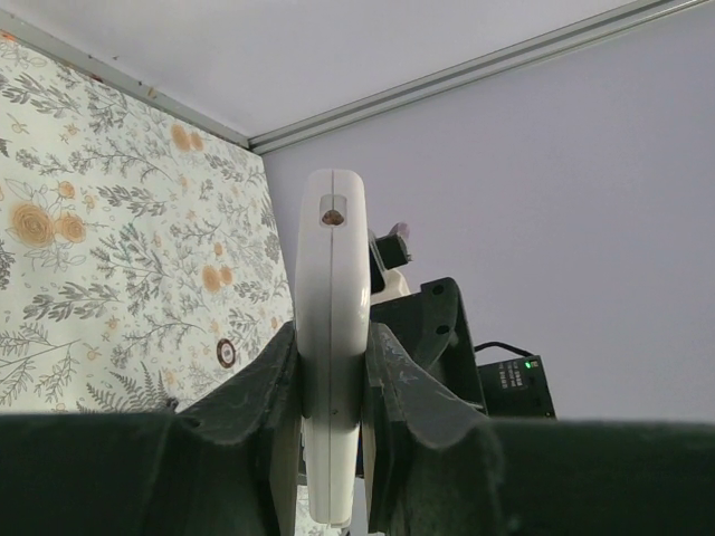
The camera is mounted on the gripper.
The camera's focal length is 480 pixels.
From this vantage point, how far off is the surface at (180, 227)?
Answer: 616 mm
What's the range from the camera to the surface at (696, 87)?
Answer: 723 mm
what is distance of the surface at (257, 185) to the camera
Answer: 859 mm
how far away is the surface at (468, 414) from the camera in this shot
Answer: 80 mm
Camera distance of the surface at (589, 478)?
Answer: 32 mm
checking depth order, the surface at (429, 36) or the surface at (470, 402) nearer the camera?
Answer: The surface at (470, 402)
